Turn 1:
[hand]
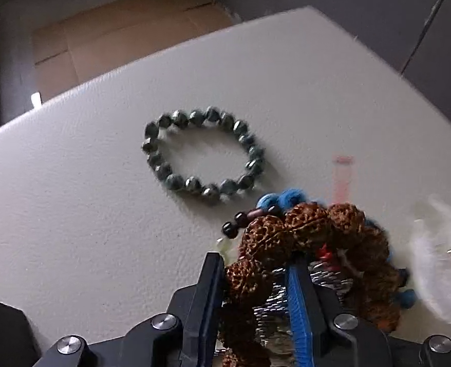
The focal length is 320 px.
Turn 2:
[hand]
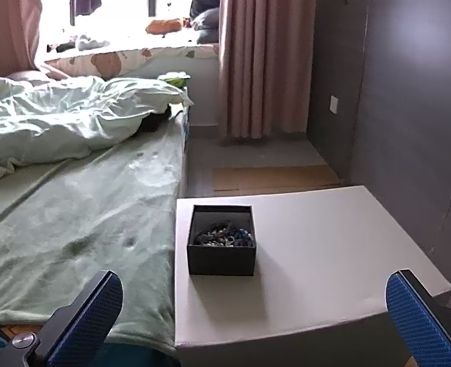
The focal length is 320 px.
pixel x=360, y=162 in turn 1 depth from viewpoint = 178 mm
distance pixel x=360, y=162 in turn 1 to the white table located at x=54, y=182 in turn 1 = 180 mm
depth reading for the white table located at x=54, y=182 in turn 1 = 162 mm
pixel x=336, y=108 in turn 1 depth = 198 mm
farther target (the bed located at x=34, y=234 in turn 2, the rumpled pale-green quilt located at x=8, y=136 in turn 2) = the rumpled pale-green quilt
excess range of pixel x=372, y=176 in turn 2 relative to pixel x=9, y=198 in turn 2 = 622 mm
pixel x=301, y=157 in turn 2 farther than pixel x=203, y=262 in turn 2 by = 1440 mm
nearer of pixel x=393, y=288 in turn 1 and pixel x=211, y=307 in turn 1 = pixel x=211, y=307 in turn 1
